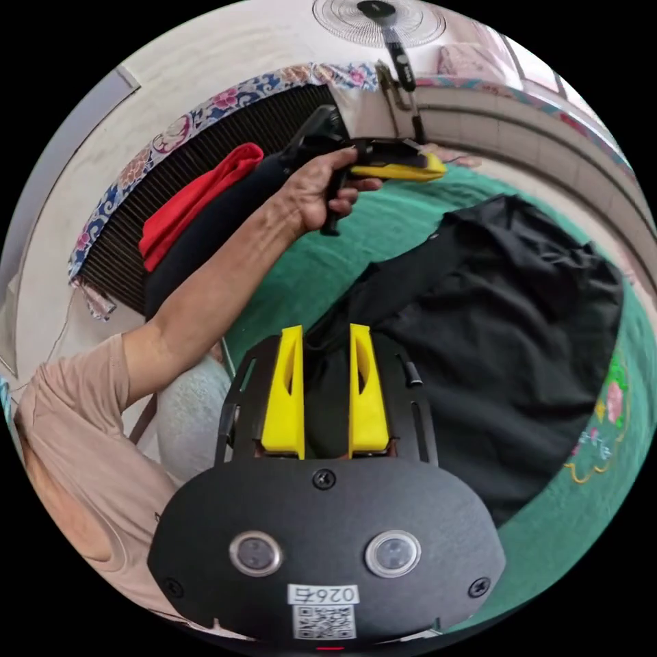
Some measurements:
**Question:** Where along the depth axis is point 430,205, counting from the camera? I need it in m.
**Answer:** 0.432m.

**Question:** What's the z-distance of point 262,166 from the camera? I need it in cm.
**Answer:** 33.9cm.

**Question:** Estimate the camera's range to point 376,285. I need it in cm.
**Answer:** 33.1cm.

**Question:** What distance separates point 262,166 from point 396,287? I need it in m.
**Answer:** 0.420m.

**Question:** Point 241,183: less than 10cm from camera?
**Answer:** No.

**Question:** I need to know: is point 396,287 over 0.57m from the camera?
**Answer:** No.

